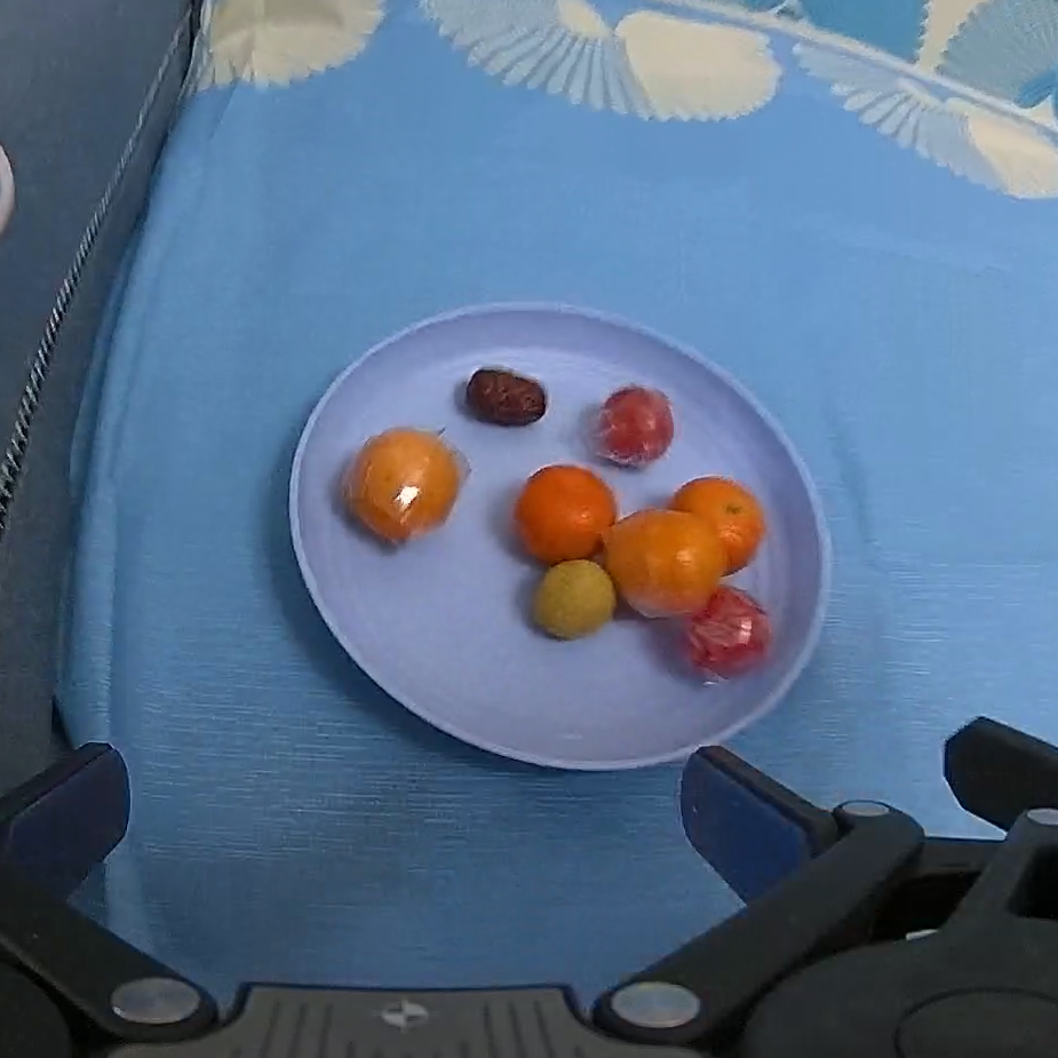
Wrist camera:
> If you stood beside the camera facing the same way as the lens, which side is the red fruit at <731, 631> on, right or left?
right
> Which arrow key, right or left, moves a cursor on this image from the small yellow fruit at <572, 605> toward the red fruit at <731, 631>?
right
